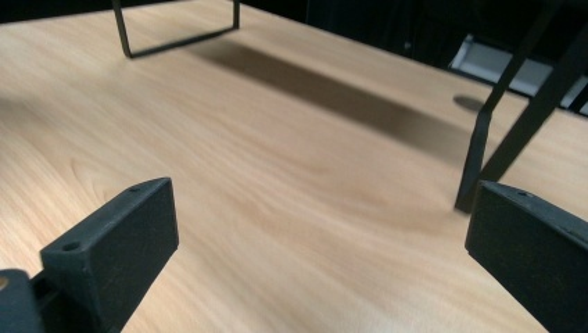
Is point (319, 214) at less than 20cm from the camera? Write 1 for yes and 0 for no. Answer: 0
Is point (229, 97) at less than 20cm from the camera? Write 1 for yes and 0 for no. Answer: 0
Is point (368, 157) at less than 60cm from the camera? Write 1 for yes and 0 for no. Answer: 1
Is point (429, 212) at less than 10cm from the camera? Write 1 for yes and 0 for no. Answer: 0
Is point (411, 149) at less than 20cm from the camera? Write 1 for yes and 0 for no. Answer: 0
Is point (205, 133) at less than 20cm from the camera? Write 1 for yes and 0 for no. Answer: 0
